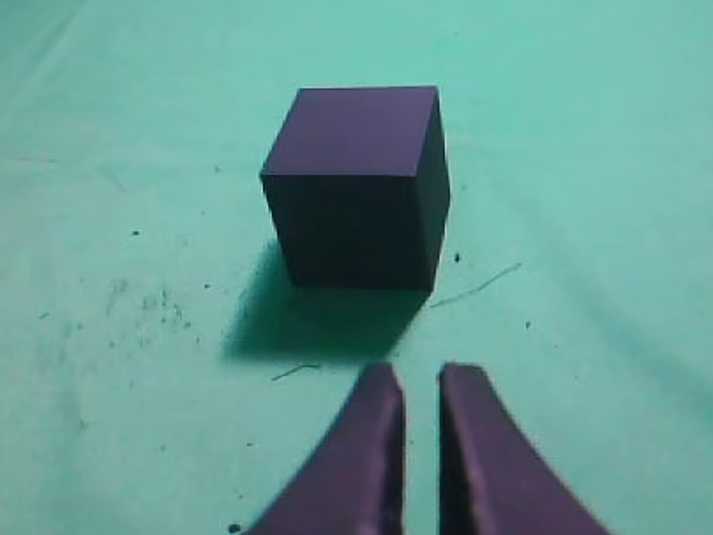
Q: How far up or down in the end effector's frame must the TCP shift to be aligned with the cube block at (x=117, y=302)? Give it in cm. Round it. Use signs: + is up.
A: -11
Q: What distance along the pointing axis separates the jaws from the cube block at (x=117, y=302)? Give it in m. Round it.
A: 0.19
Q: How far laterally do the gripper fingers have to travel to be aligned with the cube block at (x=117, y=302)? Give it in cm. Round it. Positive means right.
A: -11
